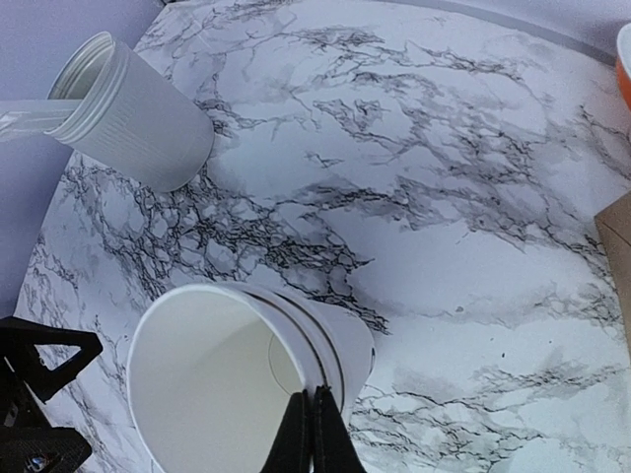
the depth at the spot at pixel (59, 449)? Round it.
4 in.
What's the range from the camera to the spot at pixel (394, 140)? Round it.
11 in.
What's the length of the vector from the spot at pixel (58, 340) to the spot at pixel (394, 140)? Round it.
12 in.
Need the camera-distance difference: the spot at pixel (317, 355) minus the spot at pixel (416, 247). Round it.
-6 in.
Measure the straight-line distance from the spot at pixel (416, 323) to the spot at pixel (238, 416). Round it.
6 in.
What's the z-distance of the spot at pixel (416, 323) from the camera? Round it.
9 in.
